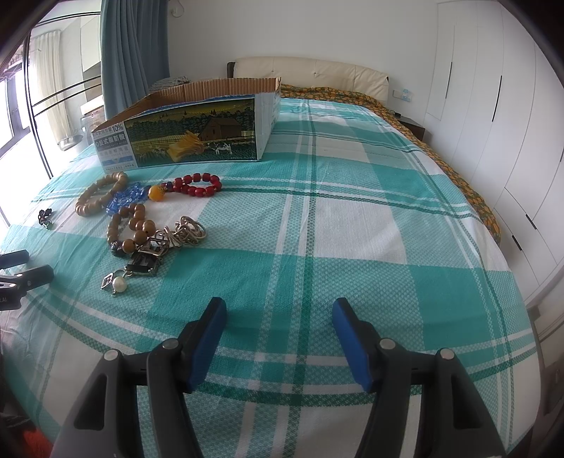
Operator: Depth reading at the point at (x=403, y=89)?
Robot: 174.3 centimeters
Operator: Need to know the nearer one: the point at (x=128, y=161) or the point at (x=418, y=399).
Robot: The point at (x=418, y=399)
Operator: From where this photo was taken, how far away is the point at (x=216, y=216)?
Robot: 18.1 centimeters
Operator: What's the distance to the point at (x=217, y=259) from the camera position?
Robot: 14.8 centimeters
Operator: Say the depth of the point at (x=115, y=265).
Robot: 14.1 centimeters
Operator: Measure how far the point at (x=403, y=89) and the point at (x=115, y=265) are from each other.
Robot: 291.9 centimeters
